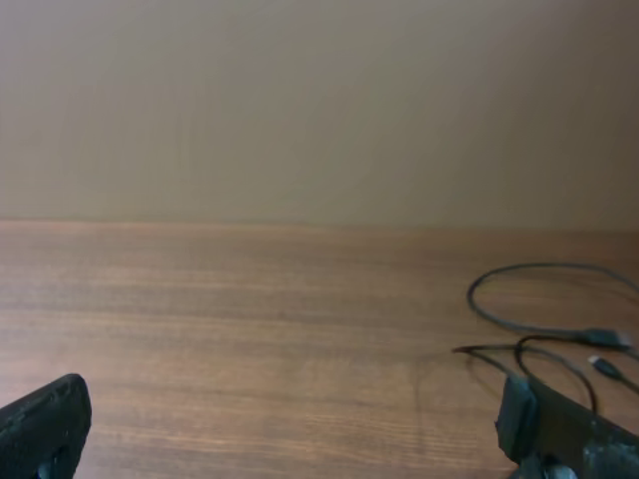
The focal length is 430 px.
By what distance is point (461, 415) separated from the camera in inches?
12.69

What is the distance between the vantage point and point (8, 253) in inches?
21.70

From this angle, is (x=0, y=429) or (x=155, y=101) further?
(x=155, y=101)

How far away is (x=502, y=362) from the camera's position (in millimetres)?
375

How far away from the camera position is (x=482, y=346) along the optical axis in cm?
39.2

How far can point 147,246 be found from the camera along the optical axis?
1.864ft

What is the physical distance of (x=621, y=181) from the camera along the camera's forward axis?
59.3 cm

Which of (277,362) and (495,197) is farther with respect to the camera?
(495,197)

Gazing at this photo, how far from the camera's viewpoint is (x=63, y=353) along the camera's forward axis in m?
0.377

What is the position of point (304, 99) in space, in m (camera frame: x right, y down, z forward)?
(-0.020, -0.183, 0.561)

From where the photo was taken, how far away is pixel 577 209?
0.614 meters

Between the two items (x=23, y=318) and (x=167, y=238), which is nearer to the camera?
(x=23, y=318)

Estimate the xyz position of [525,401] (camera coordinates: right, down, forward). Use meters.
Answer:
(0.042, 0.033, 0.091)

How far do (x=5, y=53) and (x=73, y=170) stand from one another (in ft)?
0.556

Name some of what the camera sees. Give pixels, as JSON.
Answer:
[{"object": "cables", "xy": [599, 338]}]

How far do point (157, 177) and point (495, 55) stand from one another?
0.477 m

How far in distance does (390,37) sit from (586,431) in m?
0.533

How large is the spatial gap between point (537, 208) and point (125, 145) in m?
0.586
